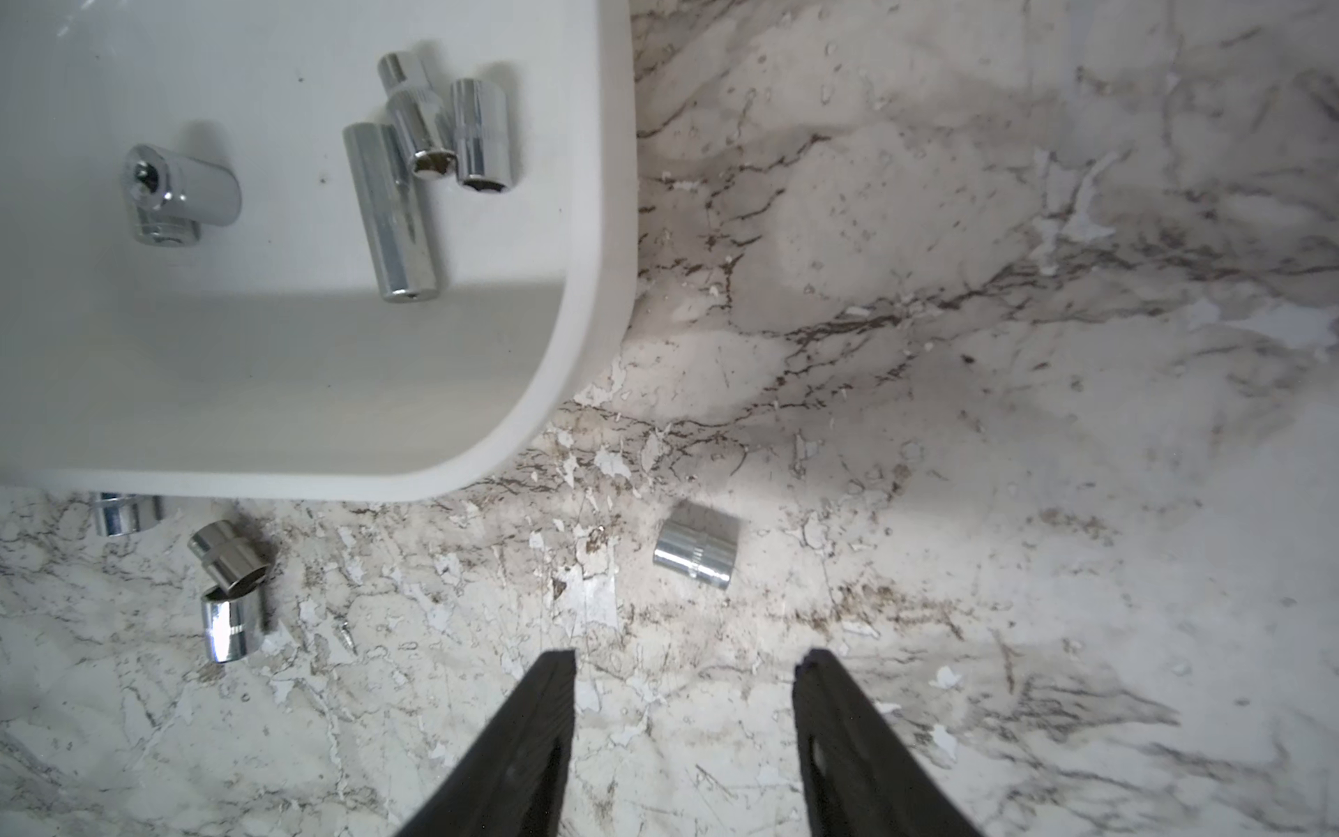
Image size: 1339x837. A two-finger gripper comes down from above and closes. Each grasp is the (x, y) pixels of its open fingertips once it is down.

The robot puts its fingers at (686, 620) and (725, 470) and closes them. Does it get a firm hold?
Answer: Yes

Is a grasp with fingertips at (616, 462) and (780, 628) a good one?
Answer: No

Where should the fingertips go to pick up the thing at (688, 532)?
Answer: [[686, 596], [709, 490]]

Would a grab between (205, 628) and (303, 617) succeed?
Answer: Yes

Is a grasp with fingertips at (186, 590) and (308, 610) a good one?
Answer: Yes

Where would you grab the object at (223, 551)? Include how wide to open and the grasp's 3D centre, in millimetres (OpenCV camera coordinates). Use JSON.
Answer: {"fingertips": [[187, 578], [309, 591]], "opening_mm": 62, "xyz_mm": [-172, 64, 190]}

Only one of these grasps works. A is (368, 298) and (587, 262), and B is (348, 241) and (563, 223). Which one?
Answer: B

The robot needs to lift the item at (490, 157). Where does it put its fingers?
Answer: [[349, 188], [550, 169]]

